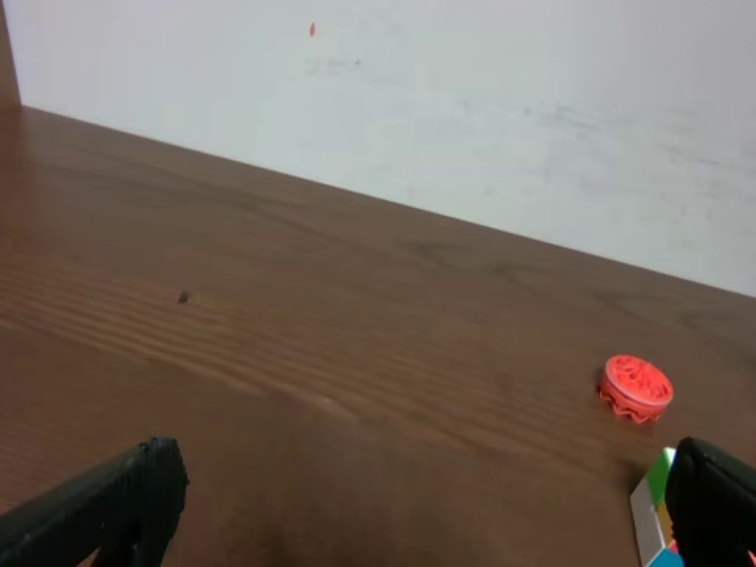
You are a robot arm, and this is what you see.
Left/right offset of the orange round toy near x=637, y=388 with respect to the end effector?
Right: 16.1 cm

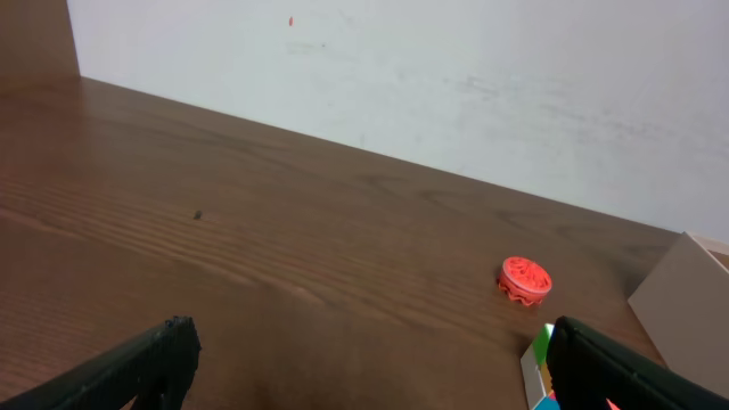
Left/right offset of the orange round toy near x=525, y=280 with respect to the end effector?
Right: 16.2 cm

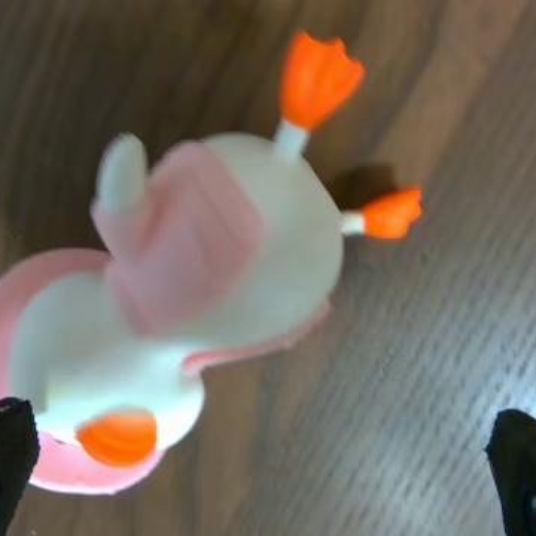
Left/right offset of the duck near x=103, y=326 with respect to the end effector?
Left: 3.6 cm

